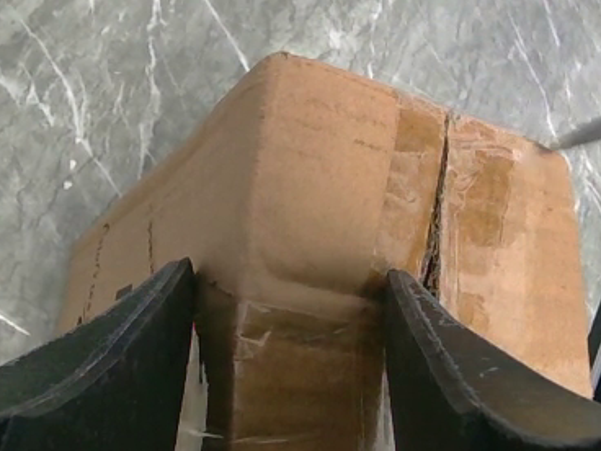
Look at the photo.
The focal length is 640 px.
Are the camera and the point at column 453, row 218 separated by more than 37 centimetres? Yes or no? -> No.
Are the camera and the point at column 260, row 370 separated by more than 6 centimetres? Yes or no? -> Yes.
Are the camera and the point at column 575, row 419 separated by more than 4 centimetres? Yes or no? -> Yes.
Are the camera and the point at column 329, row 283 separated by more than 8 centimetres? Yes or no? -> Yes.
